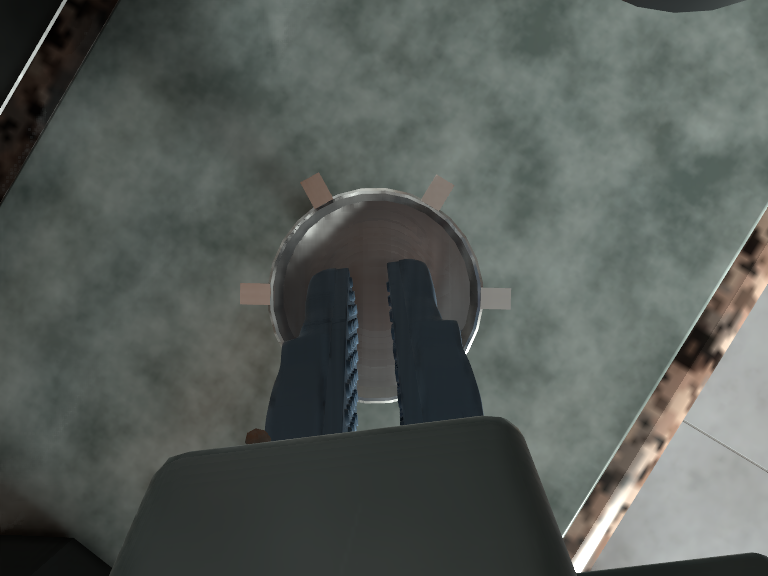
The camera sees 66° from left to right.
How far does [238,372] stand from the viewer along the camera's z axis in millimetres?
238

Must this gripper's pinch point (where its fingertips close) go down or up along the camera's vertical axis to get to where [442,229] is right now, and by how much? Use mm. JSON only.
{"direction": "up", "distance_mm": 19}

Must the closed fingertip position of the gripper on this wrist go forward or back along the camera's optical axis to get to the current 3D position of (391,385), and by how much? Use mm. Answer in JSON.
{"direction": "forward", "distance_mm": 20}

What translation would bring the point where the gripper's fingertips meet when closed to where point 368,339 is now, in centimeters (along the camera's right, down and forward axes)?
(-0.2, 1.6, 2.7)

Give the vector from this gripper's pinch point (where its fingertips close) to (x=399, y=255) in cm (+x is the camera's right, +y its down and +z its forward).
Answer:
(0.9, -1.2, 2.6)

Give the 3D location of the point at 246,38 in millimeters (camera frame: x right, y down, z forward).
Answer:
(-54, -98, 235)

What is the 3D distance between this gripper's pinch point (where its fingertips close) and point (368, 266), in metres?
0.028

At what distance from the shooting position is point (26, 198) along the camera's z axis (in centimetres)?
23.7

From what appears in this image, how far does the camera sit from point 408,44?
0.769ft

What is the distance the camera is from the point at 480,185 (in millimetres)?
235

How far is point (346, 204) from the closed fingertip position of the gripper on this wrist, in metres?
0.033

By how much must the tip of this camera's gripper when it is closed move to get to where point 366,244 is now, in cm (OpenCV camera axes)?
(-0.2, -1.5, 2.6)

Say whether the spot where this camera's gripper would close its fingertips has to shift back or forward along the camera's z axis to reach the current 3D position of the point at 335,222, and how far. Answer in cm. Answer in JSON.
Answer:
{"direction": "forward", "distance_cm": 2.1}

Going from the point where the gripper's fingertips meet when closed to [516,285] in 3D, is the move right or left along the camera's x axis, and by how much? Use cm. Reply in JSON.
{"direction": "right", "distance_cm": 5.6}

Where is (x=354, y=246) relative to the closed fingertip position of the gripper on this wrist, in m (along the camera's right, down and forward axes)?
(-0.006, -0.014, 0.026)

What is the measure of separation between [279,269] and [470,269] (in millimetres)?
57

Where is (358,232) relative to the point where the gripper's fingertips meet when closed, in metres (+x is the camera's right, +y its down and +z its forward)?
(-0.005, -0.019, 0.025)

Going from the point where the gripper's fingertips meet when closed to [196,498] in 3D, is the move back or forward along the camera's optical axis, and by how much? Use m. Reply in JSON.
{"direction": "back", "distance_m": 0.124}

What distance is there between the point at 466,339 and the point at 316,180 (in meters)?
0.063

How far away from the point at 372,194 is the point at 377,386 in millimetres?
61
